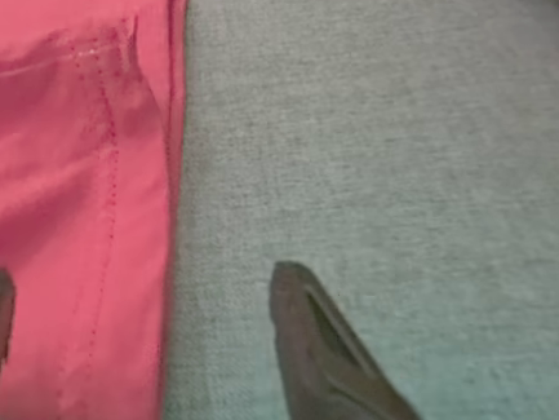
Input: How far does the camera sit from the surface at 167,53?
Output: 6.7 inches.
Input: Say the depth of the surface at 384,186.
Output: 6.0 inches.
Input: What depth does the camera see the surface at 369,411 at?
Output: 3.2 inches.
Input: How far is the surface at 211,375 from where the picture was taken?
Output: 4.8 inches.
Input: What is the depth value of the surface at 452,340?
Output: 5.1 inches.
Input: Which object lies further away from the lens, the surface at 96,100 or the surface at 125,388?
Output: The surface at 96,100.
Input: Estimate the distance that separates the surface at 167,53 and the surface at 369,411.
Output: 4.7 inches.
